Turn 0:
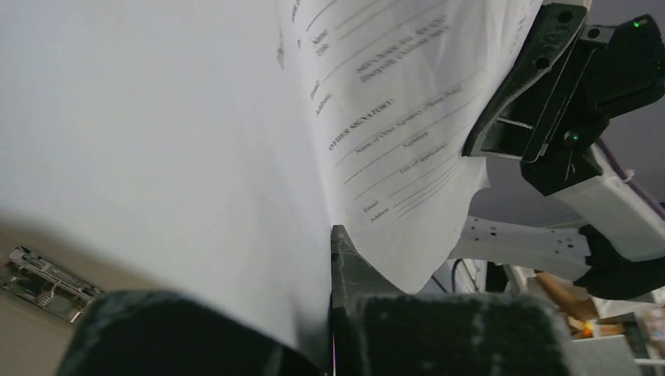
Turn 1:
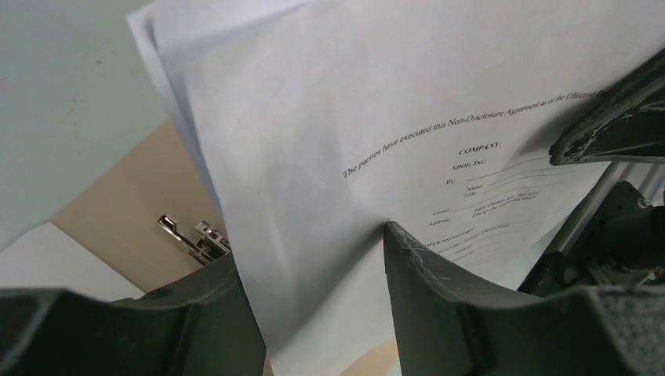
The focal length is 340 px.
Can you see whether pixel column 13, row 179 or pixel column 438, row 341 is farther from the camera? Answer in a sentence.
Comparing pixel column 13, row 179 with pixel column 438, row 341, the object at greater depth is pixel column 13, row 179.
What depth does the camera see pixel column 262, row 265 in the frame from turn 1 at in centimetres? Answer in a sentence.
The camera sees pixel column 262, row 265 in the frame from turn 1 at a depth of 11.0 centimetres.
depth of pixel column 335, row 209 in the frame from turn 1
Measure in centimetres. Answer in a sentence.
The camera is separated from pixel column 335, row 209 in the frame from turn 1 by 11.7 centimetres.
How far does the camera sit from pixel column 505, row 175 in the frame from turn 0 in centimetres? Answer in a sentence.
From where the picture was taken, pixel column 505, row 175 in the frame from turn 0 is about 75.2 centimetres away.
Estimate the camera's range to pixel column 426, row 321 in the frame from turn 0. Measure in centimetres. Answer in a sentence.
Measured from the camera, pixel column 426, row 321 in the frame from turn 0 is 3.2 centimetres away.
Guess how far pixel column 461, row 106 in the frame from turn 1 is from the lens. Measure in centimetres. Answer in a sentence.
Seen from the camera, pixel column 461, row 106 in the frame from turn 1 lies at a depth of 11.7 centimetres.
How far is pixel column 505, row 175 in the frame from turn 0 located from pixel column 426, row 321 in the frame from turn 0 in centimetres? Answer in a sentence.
Measured point to point, pixel column 505, row 175 in the frame from turn 0 and pixel column 426, row 321 in the frame from turn 0 are 81.3 centimetres apart.
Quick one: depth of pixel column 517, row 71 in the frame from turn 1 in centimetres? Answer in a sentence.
Pixel column 517, row 71 in the frame from turn 1 has a depth from the camera of 11.6 centimetres.
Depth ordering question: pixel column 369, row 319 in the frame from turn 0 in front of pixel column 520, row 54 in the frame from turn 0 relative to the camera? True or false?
true
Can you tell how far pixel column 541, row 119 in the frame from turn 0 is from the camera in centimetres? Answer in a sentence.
The z-distance from the camera to pixel column 541, row 119 in the frame from turn 0 is 23.5 centimetres.
